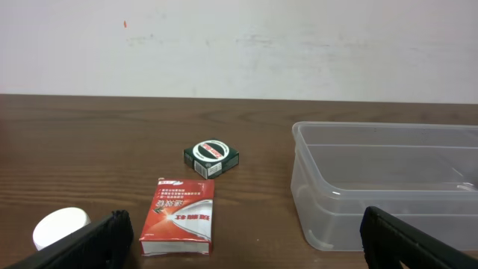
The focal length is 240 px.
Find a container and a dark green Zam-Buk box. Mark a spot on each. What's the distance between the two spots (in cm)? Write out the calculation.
Container: at (397, 167), depth ~ 34.6 cm
Dark green Zam-Buk box: at (211, 158), depth ~ 36.1 cm
Offset in the image plane ~ 26.9 cm
Depth offset = 36.1 - 34.6 = 1.5 cm
Total distance = sqrt(offset in the image plane**2 + depth offset**2) = sqrt(26.9**2 + 1.5**2) = 26.9 cm
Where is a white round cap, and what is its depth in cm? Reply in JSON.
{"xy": [69, 219], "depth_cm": 16.5}
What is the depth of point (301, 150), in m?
0.265
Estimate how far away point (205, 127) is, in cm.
49.1
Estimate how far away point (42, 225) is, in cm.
16.1
